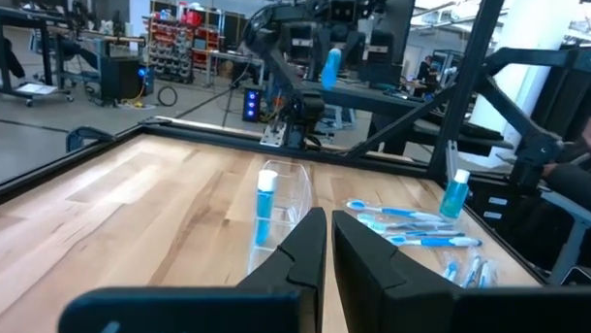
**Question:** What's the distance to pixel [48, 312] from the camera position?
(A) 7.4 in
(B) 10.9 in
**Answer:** (B)

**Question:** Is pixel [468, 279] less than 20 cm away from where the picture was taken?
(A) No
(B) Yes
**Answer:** (A)

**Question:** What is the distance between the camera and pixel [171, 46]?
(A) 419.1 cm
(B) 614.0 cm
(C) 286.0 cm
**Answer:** (A)

